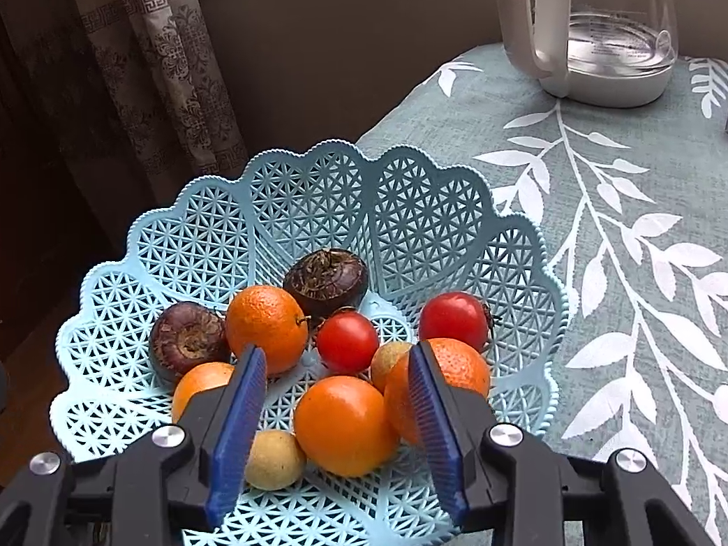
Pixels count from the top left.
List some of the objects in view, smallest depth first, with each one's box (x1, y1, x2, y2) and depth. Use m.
1. orange fruit: [384, 338, 491, 445], 0.127 m
2. orange fruit: [293, 376, 399, 477], 0.142 m
3. small yellow fruit: [244, 430, 306, 491], 0.142 m
4. red tomato: [419, 291, 491, 352], 0.159 m
5. orange fruit: [171, 362, 234, 422], 0.163 m
6. small yellow fruit: [370, 341, 413, 393], 0.166 m
7. red tomato: [315, 310, 380, 374], 0.178 m
8. orange fruit: [225, 285, 309, 375], 0.180 m
9. brown water chestnut: [149, 302, 230, 376], 0.191 m
10. brown water chestnut: [283, 248, 369, 320], 0.204 m

